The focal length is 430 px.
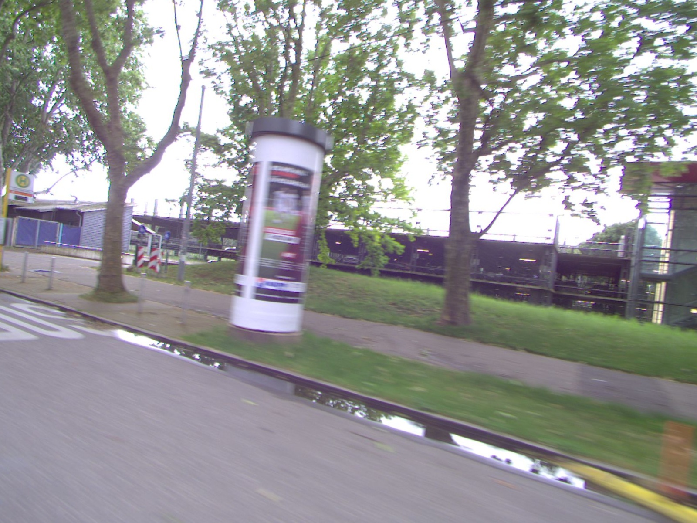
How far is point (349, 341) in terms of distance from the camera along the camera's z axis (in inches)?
372

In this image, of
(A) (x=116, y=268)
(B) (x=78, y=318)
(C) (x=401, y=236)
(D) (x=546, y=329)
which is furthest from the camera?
(C) (x=401, y=236)

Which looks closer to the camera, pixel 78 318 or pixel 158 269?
pixel 78 318

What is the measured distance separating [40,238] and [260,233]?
33.5 m

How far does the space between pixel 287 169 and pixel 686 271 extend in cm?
2652

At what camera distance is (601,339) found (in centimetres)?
1324

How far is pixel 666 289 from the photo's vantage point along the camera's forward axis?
26.5 metres

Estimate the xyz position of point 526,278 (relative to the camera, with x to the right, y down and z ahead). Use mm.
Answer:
(13149, 1214, 32171)

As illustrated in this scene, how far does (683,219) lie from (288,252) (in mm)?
28062

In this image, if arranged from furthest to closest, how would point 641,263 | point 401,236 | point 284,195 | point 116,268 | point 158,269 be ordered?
point 401,236, point 641,263, point 158,269, point 116,268, point 284,195

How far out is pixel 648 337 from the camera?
1539 cm

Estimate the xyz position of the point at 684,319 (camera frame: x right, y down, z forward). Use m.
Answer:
(19.87, 3.31, 25.95)

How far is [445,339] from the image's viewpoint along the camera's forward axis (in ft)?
38.5

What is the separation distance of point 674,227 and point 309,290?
22948 mm

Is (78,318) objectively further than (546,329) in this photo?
No

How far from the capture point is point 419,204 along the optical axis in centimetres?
3059

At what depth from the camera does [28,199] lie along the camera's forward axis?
14268mm

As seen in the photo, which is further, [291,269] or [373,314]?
[373,314]

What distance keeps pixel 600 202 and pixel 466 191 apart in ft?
21.4

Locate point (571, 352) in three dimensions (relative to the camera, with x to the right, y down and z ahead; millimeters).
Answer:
(5891, 2317, 11476)

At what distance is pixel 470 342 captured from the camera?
11.7m

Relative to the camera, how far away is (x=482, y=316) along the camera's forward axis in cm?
1577

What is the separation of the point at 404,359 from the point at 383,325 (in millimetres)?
4614
